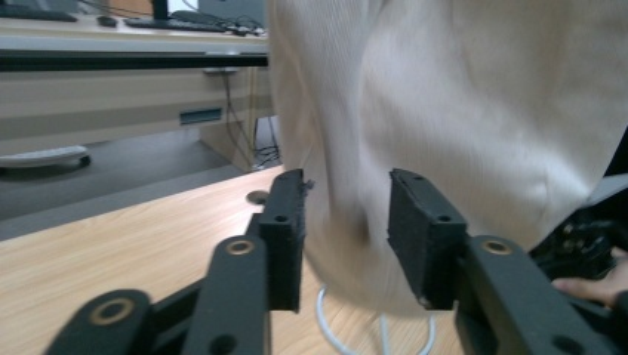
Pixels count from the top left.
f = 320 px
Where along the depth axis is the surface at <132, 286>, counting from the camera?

0.366 meters

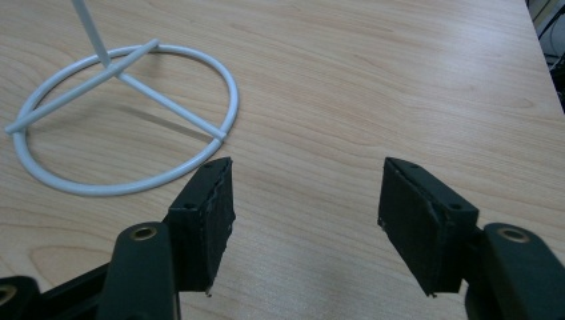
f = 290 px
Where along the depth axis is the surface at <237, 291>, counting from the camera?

0.126 meters

